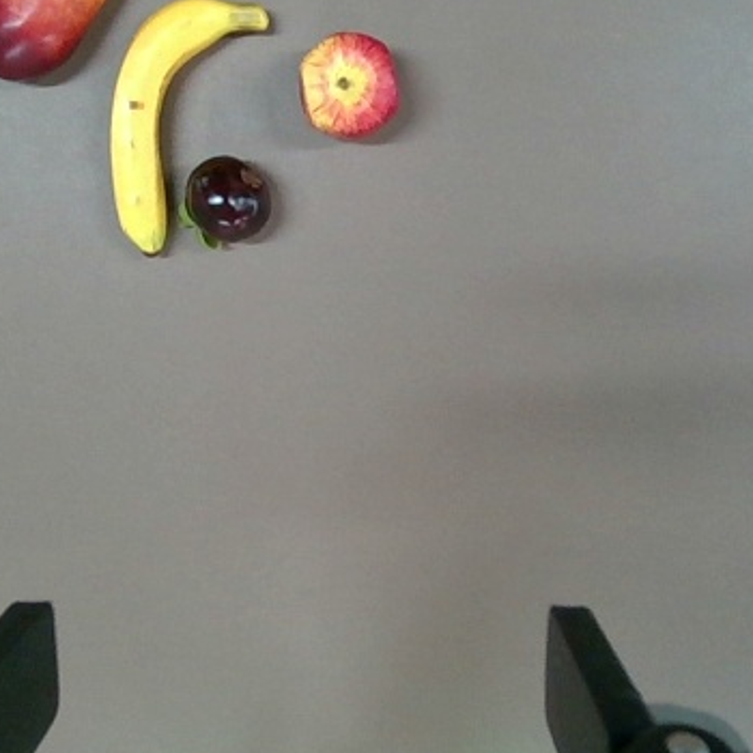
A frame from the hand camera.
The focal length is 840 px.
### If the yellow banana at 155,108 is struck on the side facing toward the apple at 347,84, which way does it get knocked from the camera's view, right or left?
Left.

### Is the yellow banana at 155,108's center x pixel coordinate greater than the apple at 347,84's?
No.

